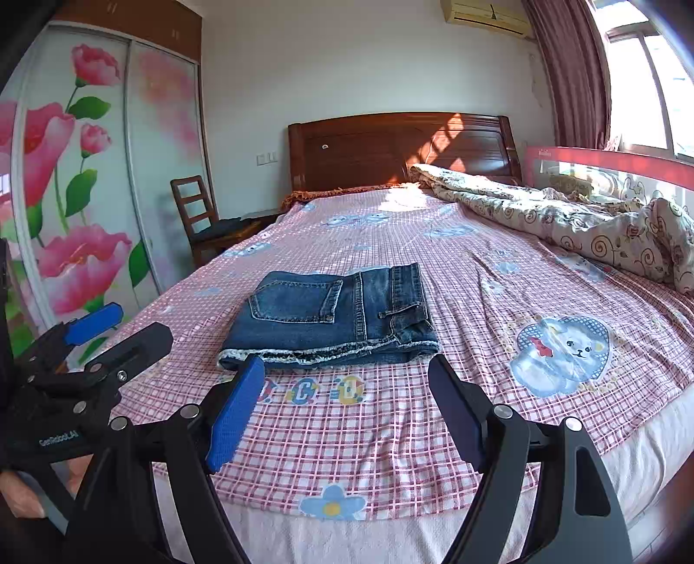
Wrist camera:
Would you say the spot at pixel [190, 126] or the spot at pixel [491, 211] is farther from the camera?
spot at pixel [190, 126]
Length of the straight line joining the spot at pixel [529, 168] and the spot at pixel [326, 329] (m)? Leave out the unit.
2.080
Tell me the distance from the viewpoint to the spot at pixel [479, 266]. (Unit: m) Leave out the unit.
0.509
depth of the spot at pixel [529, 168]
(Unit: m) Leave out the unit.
1.522
